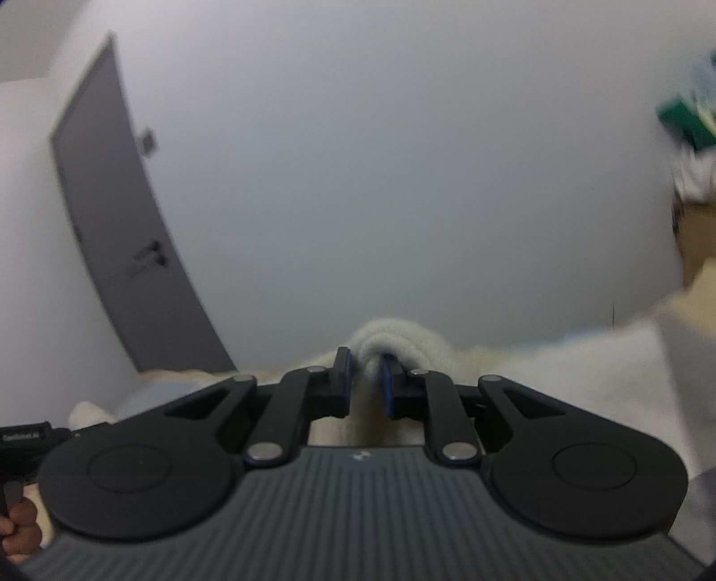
Compared with the surface at (x=587, y=226), is the surface at (x=232, y=296) farther from the camera?
Yes.
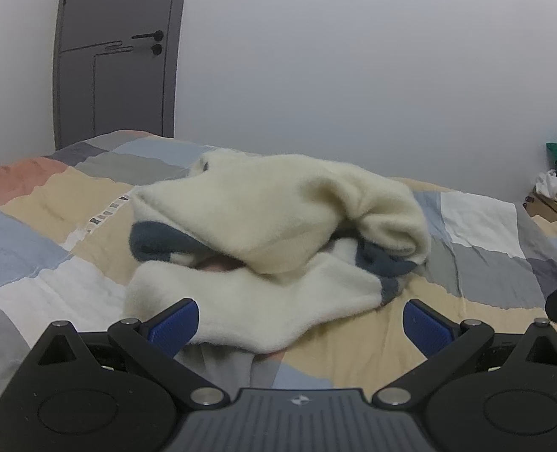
Compared with the surface at (x=394, y=321), is the surface at (x=443, y=188) farther from the camera?
Yes.
